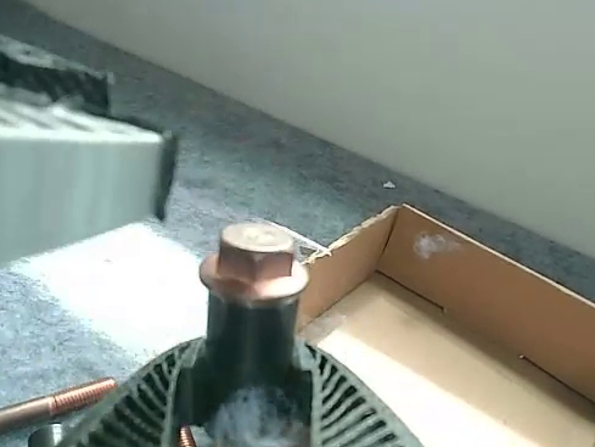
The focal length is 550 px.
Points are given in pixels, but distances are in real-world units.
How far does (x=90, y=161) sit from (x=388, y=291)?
0.943ft

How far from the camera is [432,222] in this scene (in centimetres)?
32.3

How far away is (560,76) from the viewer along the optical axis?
403 millimetres

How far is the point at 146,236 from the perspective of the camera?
1.128 ft

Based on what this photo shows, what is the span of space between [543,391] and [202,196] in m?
0.250

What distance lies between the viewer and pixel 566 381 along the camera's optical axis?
1.005ft

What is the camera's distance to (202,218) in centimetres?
37.4

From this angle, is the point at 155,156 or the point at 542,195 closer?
the point at 155,156

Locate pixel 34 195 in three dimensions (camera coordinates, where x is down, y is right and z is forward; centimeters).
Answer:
(-0.3, -3.2, 6.6)

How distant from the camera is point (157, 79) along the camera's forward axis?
56.0 centimetres

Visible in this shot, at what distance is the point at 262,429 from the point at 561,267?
14.67 inches

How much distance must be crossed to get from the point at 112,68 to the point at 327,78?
0.742 feet

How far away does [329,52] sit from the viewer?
1.597ft

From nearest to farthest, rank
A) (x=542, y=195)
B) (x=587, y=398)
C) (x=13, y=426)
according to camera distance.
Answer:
1. (x=13, y=426)
2. (x=587, y=398)
3. (x=542, y=195)

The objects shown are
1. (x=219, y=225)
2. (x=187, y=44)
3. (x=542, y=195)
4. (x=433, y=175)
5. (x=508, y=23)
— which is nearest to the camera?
(x=219, y=225)

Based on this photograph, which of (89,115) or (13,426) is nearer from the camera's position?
(89,115)

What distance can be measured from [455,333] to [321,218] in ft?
0.425

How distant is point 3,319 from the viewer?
0.872 ft

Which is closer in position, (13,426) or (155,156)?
(155,156)

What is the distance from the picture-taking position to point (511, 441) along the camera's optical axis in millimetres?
268

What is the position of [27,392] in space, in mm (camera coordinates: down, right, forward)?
(74, -118, 235)

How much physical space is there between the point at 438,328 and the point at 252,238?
0.823ft

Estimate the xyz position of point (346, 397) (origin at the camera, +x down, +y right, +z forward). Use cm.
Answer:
(3.3, 0.9, 10.3)
